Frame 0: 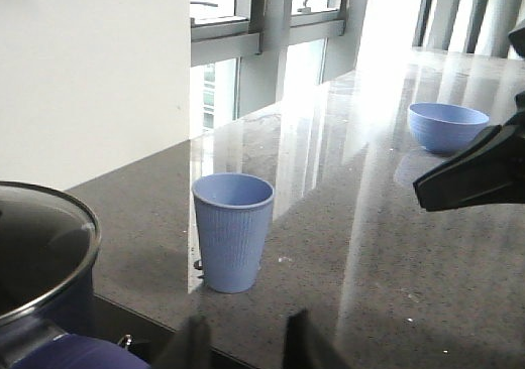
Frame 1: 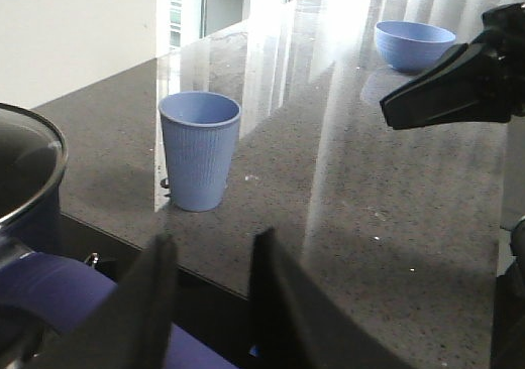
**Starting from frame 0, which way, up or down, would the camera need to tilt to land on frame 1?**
Down.

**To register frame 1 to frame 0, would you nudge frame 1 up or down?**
Down.

